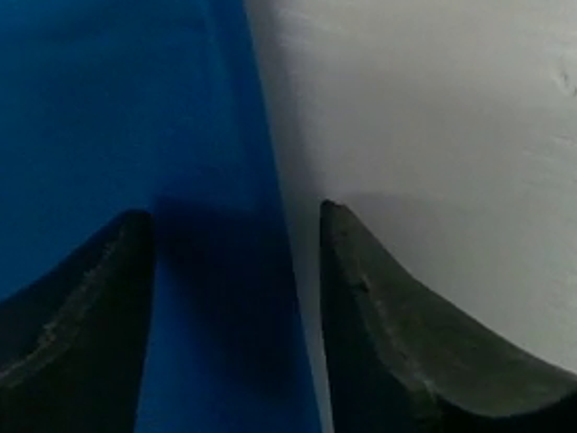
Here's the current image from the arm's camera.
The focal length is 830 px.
### Camera-to-point column 262, row 316 range?
A) 25.9 inches B) 52.5 inches C) 12.8 inches D) 6.3 inches
D)

### Camera-to-point column 139, row 201 range?
A) 23.3 inches B) 3.1 inches C) 11.9 inches D) 6.1 inches
D)

### Camera-to-point column 147, row 310 range?
A) 3.7 inches B) 5.6 inches
B)

### Camera-to-point column 345, row 218 range?
A) 9.1 inches B) 5.3 inches C) 15.6 inches D) 26.6 inches
B)

### Camera-to-point column 387, row 65 range?
A) 5.5 inches B) 10.8 inches
A)

